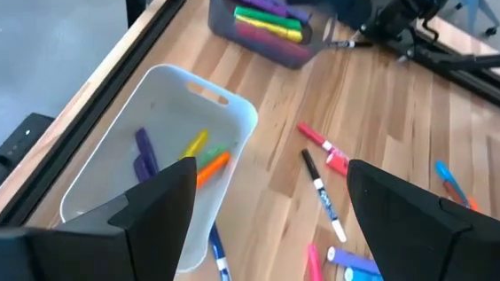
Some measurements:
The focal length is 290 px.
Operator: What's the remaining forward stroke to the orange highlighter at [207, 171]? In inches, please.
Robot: 8.9 in
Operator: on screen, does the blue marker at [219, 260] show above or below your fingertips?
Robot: below
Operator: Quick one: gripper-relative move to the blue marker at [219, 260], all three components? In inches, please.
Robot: 1.9 in to the left / 8.1 in down / 6.4 in forward
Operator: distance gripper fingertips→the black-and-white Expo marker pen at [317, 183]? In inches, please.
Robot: 12.5 in
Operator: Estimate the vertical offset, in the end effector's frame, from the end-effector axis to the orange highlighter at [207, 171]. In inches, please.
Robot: 5.0 in down
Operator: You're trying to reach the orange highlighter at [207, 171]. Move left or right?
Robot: left
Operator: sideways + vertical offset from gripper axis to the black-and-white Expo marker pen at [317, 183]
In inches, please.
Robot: 3.3 in to the right / 6.4 in down
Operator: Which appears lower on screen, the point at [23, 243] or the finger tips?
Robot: the point at [23, 243]
